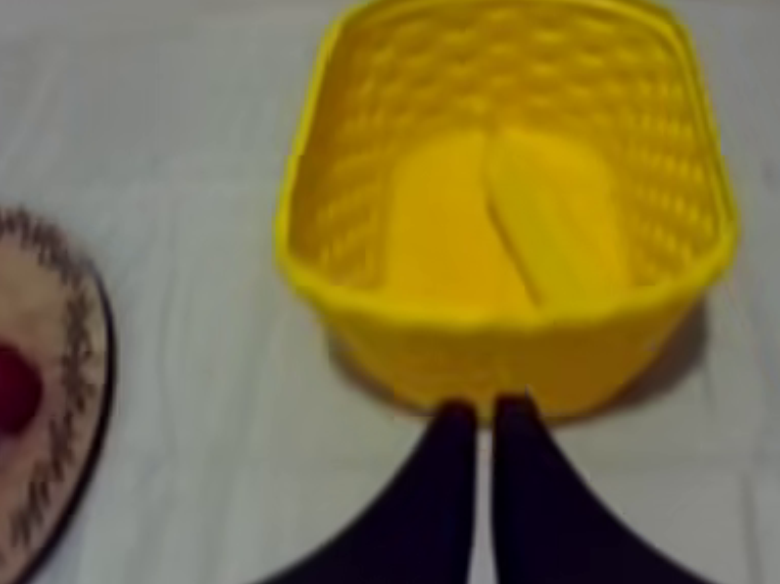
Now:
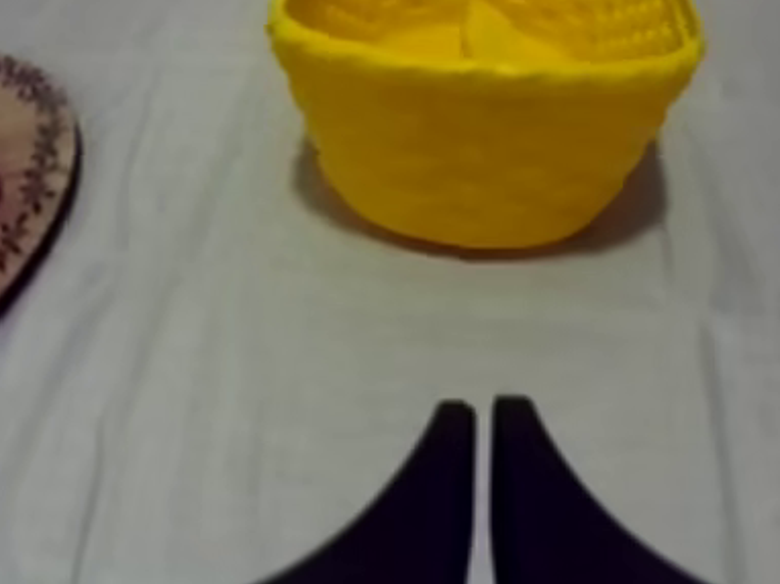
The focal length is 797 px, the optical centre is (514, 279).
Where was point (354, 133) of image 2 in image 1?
[383, 352]
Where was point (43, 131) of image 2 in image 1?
[71, 308]
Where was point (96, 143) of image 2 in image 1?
[127, 311]
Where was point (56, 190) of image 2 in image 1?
[96, 383]
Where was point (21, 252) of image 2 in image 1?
[75, 457]
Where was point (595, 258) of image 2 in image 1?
[637, 413]
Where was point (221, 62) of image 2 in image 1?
[239, 197]
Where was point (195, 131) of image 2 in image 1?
[223, 291]
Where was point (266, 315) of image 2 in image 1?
[322, 511]
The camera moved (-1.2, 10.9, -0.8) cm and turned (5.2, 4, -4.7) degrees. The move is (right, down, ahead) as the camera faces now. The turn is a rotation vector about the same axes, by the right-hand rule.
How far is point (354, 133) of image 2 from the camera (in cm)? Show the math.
Match in image 1: (383, 352)
Lens distortion: small
Without the rotation = (383, 352) rotated by (-5.2, -4, 4.7) degrees = (314, 414)
Disparity in y = 414 - 133 = 281 px
Pixels from centre = 414 - 279 = 135 px
Depth = (focal length * move down - pixels from centre * move ahead) / disparity = (797 * 10.9 - 135 * (-0.8)) / 281 = (8687.3 - (-108)) / 281 = 8795.3 / 281 = 31.3 cm
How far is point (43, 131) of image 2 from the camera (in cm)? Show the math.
Match in image 1: (71, 308)
Lens distortion: too large to triangulate
Depth: about 37.5 cm
